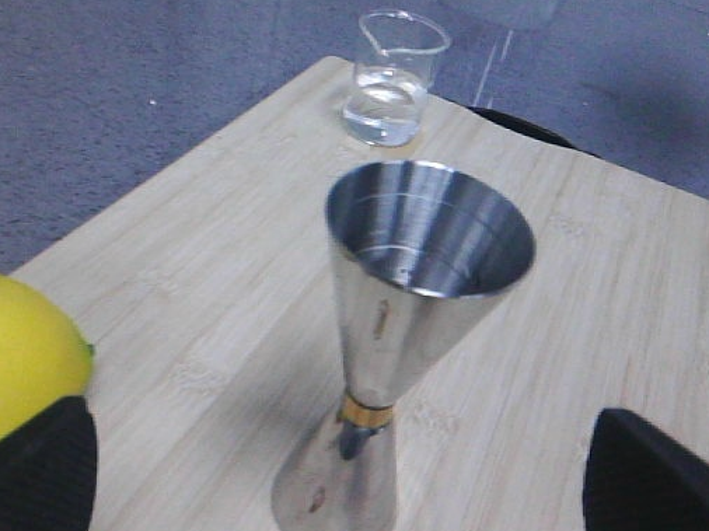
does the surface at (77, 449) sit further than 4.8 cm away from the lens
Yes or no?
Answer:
yes
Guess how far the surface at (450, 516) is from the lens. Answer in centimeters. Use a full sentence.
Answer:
The surface at (450, 516) lies at roughly 23.0 cm from the camera.
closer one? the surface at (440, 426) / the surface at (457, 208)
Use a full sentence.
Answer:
The surface at (440, 426) and the surface at (457, 208) differ in depth, and the closer of them is the surface at (457, 208).
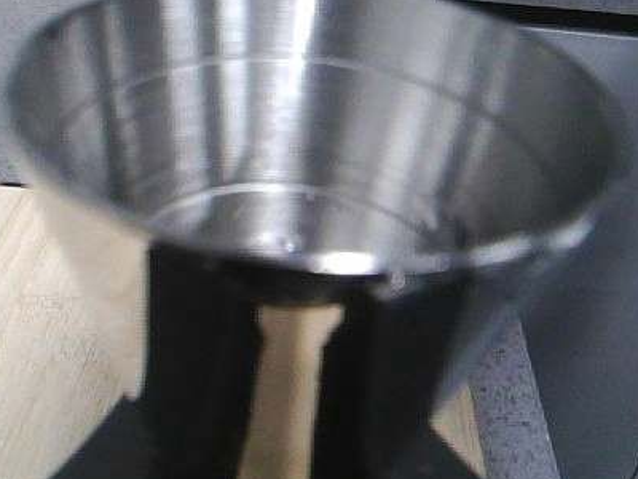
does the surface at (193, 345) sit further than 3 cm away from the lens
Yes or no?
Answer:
yes
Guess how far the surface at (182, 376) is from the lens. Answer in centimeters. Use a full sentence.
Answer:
The surface at (182, 376) lies at roughly 6.8 cm from the camera.
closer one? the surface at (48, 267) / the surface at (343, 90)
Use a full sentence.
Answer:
The surface at (48, 267) and the surface at (343, 90) differ in depth, and the closer of them is the surface at (343, 90).
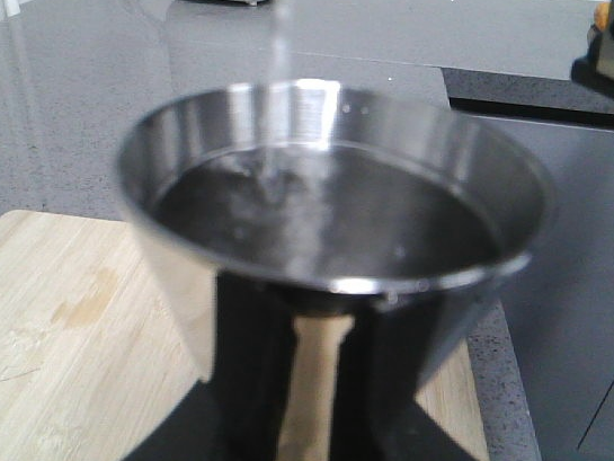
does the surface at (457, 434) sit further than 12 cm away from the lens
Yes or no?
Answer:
yes
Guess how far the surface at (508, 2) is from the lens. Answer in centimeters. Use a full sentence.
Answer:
The surface at (508, 2) lies at roughly 111.8 cm from the camera.
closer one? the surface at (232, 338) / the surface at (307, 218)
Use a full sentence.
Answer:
The surface at (232, 338) and the surface at (307, 218) differ in depth, and the closer of them is the surface at (232, 338).
